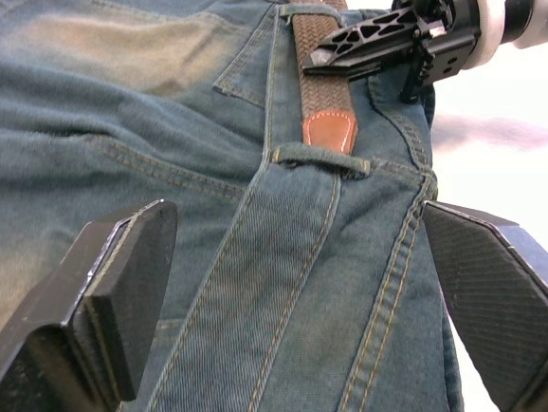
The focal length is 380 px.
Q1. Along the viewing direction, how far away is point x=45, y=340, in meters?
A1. 0.054 meters

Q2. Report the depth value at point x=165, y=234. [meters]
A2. 0.090 meters

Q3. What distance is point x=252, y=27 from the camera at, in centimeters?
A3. 30.3 centimeters

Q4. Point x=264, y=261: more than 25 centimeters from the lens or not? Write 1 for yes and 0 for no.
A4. 0

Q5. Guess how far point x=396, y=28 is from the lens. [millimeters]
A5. 219 millimeters

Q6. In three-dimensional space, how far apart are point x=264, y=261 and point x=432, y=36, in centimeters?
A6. 15.8 centimeters

